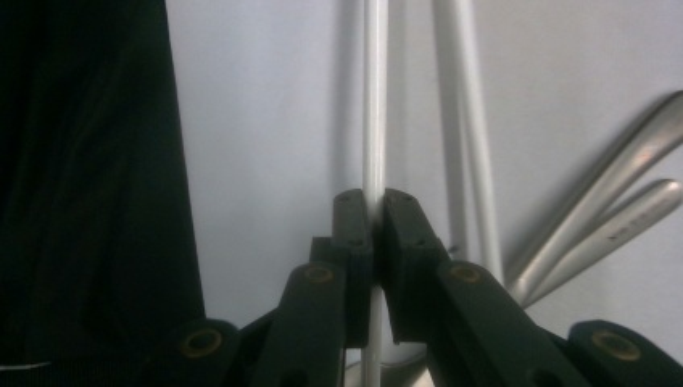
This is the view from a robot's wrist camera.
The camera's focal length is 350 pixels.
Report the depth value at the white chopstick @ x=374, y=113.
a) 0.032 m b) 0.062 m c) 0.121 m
c
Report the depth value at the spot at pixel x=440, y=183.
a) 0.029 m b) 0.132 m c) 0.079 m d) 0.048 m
b
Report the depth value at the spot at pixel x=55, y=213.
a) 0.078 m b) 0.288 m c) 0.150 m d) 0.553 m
c
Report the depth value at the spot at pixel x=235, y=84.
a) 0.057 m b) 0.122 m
b
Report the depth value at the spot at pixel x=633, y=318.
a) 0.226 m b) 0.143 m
b
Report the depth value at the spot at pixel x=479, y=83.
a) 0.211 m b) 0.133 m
b
